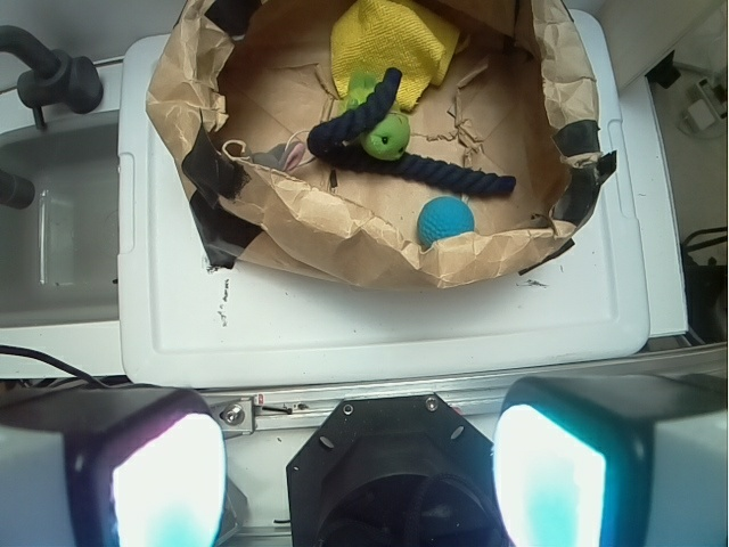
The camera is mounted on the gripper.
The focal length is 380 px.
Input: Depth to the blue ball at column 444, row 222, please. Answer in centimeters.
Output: 27.7 centimeters.
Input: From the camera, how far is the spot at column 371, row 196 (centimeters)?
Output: 30.3 centimeters.
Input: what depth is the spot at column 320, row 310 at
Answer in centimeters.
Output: 31.4 centimeters.
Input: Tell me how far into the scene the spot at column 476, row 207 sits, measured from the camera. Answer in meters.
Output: 0.298 meters.
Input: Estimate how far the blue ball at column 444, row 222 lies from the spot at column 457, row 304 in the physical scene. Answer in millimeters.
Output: 76 millimeters.
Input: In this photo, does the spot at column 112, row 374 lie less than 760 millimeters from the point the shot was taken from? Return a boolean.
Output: True
